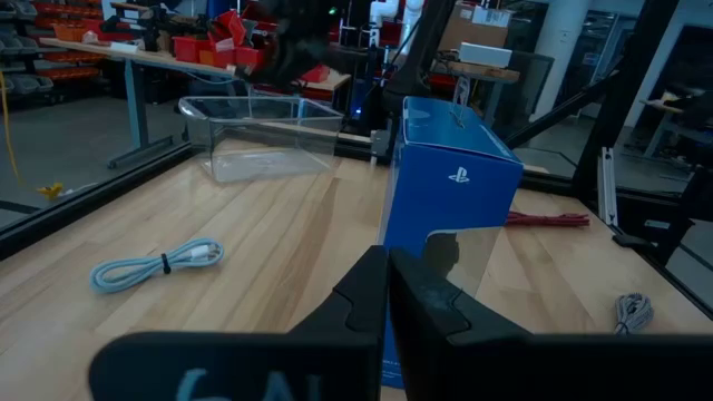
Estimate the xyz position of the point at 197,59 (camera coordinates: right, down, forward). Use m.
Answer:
(-0.990, -0.887, 2.201)

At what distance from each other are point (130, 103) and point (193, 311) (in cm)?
302.2

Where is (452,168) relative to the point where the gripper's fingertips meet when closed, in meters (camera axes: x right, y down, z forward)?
(0.040, -0.038, 0.085)

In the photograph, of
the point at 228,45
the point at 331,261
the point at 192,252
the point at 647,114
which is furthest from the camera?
the point at 647,114

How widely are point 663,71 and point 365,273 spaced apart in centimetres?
679.2

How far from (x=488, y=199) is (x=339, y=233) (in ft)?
0.934

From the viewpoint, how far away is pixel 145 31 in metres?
2.419

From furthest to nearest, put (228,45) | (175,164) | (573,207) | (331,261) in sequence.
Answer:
(228,45) → (573,207) → (175,164) → (331,261)

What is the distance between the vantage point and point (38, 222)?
366 mm

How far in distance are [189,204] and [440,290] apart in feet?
1.532

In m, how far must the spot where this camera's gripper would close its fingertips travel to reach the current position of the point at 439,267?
0.128

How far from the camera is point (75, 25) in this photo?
2.366 m

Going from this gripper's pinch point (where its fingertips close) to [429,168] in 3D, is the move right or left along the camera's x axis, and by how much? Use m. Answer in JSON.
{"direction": "right", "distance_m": 0.028}

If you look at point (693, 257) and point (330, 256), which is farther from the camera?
point (693, 257)

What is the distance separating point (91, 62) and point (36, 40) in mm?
621

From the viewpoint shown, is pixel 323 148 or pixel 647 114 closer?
pixel 323 148

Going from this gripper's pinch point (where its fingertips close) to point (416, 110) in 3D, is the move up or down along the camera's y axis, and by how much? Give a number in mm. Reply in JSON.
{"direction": "up", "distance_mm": 92}

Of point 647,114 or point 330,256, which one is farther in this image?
point 647,114

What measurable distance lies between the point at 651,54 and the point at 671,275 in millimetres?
373

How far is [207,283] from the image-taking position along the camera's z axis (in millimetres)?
344

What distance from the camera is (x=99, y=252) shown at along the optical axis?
36.2cm

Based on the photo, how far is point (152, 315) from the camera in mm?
298

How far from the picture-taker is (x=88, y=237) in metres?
0.380

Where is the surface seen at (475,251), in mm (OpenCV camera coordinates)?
(71, 29, 219)

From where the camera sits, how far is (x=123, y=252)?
0.367 m

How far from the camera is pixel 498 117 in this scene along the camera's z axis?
2.612 m

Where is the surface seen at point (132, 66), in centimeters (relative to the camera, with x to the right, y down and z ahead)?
(-164.5, -99.9, 258.8)
